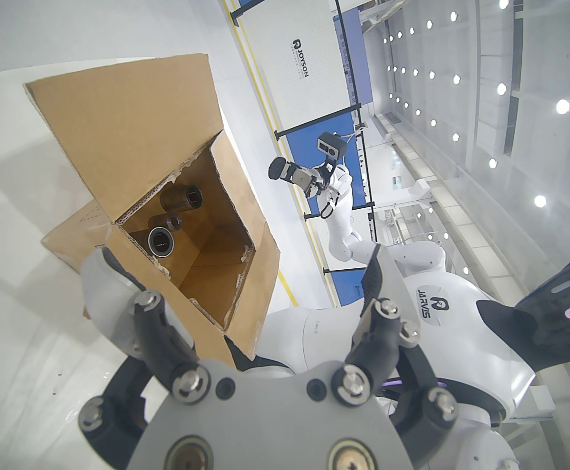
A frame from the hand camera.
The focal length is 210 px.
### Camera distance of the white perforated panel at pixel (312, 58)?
Around 228.0 cm.

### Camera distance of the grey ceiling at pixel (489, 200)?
Around 435.2 cm.

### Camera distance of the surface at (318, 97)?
Around 251.6 cm.

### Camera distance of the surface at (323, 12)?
Around 201.9 cm.

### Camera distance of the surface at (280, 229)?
Around 282.1 cm.

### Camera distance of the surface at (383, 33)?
Around 535.8 cm.

